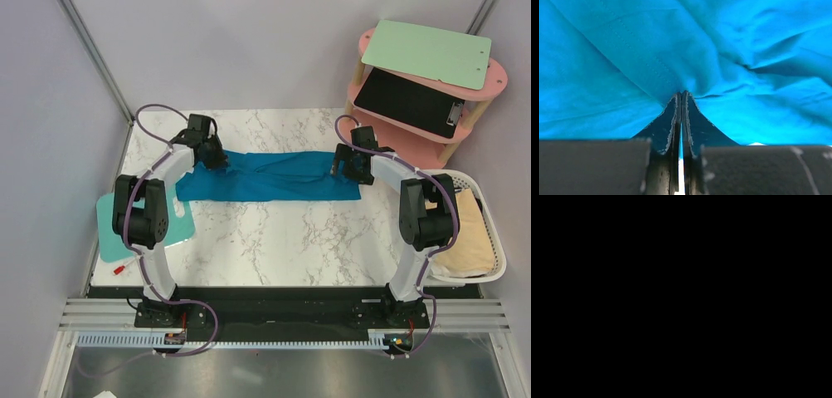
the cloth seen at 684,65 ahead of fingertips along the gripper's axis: 2.6 centimeters.
